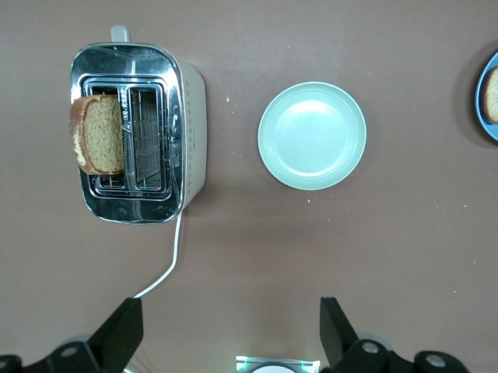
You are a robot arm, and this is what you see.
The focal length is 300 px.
sideways and up-down TCP shift to the toaster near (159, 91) (millimeters; positive means right and up): (-110, 171)
the bread slice near (96, 116) fingertip range (millimeters): 326
end effector approach distance the toaster (millimeters): 245
